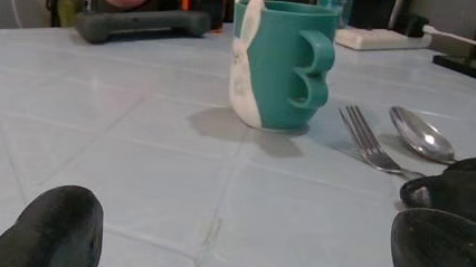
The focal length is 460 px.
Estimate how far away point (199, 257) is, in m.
0.223
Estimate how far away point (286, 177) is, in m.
0.307
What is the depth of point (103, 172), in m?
0.293
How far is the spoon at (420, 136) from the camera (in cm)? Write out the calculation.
True span ≈ 2.2 cm
Opposite edges: (410, 147), (431, 126)
Span in the image = sqrt((431 - 410)^2 + (147 - 126)^2) = 30 px
Depth = focal length * true span / span in the image = 460 * 2.2 / 30 = 33.7 cm
